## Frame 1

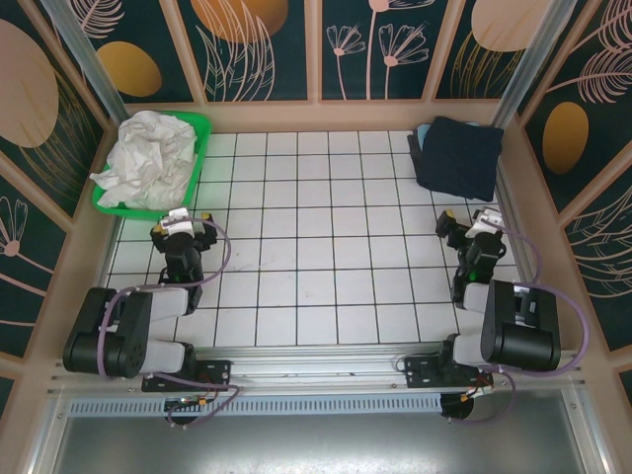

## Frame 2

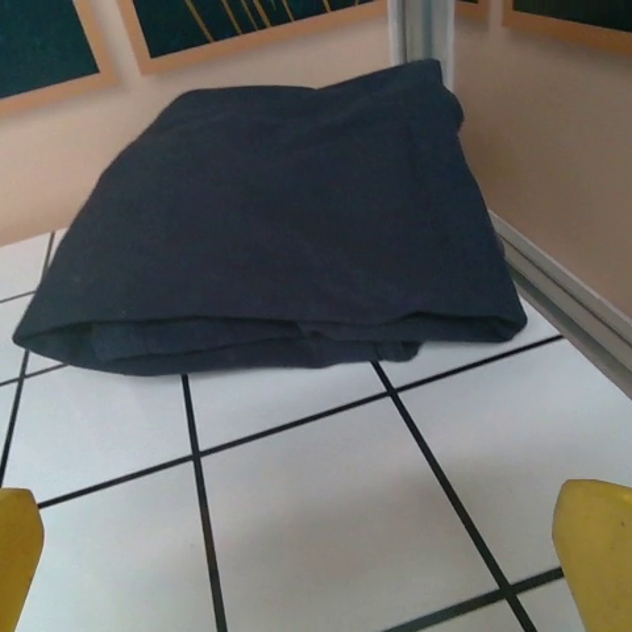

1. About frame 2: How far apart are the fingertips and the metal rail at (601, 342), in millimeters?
250 millimeters
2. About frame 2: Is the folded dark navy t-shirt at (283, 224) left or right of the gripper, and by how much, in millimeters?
2 millimeters to the left
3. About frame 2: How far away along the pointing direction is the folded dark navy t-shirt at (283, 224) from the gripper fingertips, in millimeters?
188 millimeters
